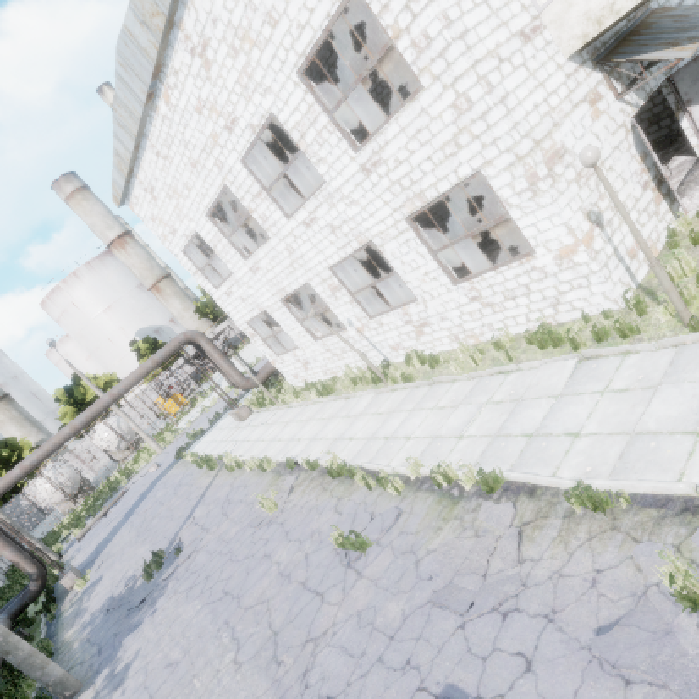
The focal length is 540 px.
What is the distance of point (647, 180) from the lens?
11.6 metres

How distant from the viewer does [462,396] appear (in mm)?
12517

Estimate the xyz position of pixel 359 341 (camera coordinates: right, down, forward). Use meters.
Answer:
(0.44, -0.27, 19.16)

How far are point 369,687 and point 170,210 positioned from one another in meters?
19.5

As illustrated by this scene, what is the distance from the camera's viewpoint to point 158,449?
1602 inches

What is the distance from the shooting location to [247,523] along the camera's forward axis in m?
15.4

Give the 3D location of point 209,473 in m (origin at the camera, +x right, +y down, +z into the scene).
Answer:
(-6.07, 5.49, 24.52)

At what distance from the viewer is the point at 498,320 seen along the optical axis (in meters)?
13.4

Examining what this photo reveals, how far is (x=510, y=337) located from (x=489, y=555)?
262 inches

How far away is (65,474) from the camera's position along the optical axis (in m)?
48.4

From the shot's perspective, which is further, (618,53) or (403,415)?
(403,415)

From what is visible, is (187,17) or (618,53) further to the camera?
(187,17)

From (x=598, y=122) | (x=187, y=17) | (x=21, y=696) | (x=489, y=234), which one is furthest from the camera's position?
(x=489, y=234)

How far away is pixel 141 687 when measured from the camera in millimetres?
11985

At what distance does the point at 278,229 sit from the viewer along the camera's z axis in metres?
17.7

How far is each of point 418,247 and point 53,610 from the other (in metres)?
21.3

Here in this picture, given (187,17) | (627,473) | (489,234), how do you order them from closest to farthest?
1. (627,473)
2. (187,17)
3. (489,234)

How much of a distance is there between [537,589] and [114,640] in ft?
44.8

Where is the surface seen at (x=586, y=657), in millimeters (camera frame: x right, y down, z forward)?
(2461, 3197, 5286)

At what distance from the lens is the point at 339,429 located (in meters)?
16.9

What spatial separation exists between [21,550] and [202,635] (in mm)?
15921

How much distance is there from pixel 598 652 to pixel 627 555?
132 cm
